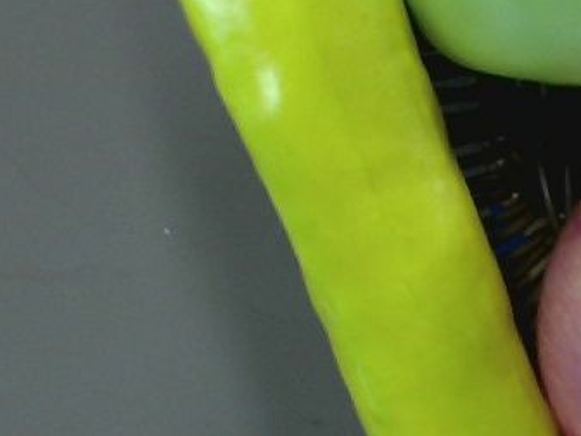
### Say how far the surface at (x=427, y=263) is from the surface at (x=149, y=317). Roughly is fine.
Roughly 14 cm in a straight line.

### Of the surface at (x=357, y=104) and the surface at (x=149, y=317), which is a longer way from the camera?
It's the surface at (x=149, y=317).

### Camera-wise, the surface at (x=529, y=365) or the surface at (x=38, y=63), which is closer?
the surface at (x=529, y=365)

